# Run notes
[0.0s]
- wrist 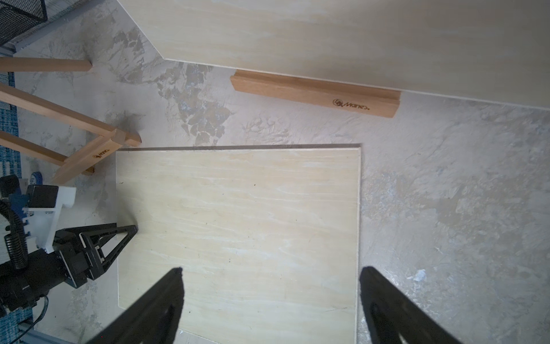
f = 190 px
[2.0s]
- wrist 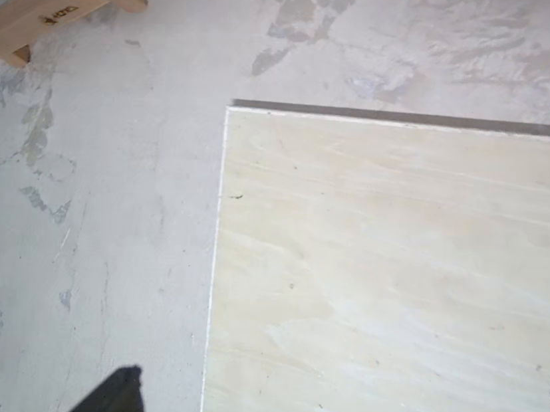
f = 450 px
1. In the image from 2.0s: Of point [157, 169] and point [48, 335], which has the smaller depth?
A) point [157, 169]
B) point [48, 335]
A
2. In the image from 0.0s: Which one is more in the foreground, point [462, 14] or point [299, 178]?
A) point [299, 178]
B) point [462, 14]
B
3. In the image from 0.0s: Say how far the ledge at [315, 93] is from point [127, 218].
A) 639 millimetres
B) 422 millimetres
B
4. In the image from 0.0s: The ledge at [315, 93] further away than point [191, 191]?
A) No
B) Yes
A
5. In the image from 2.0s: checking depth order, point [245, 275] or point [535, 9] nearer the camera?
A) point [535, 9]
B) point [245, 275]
A
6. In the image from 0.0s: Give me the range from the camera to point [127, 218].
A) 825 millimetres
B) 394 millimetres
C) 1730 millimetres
B
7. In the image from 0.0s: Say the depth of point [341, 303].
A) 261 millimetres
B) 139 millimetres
A
